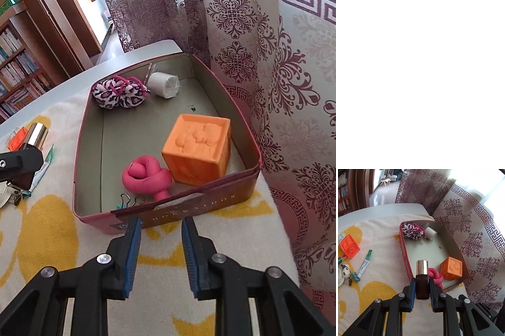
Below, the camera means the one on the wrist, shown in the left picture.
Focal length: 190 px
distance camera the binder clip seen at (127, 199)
8.5 inches
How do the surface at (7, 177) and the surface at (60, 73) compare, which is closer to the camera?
The surface at (7, 177)
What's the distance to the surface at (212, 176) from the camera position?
6.8 inches
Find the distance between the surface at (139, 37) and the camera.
18.1 inches
